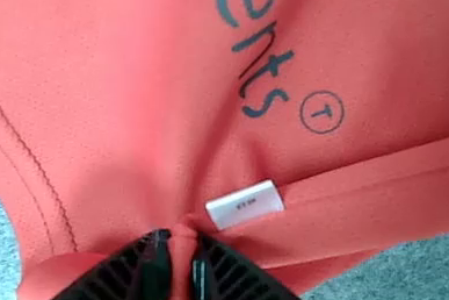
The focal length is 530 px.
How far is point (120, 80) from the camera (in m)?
0.137
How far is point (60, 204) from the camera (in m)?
0.152
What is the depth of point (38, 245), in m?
0.158
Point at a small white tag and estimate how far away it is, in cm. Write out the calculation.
Location: (244, 202)
Endpoints: (210, 217), (278, 193)
Span in the image = sqrt((278 - 210)^2 + (217 - 193)^2) = 72 px
Actual span ≈ 2.0 cm
Distance from the camera = focal length * actual span / span in the image = 530 * 2.0 / 72 = 14.7 cm
